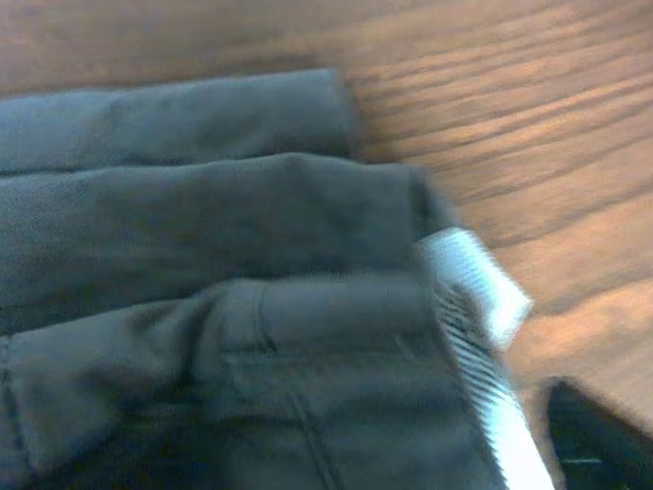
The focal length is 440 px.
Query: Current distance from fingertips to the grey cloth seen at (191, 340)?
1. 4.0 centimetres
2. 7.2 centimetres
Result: 1. 4.0 centimetres
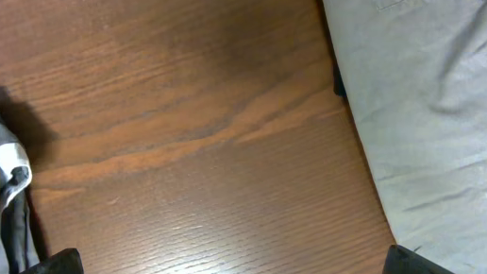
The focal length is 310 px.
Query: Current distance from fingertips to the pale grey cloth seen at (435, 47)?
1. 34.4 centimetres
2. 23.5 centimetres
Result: 2. 23.5 centimetres
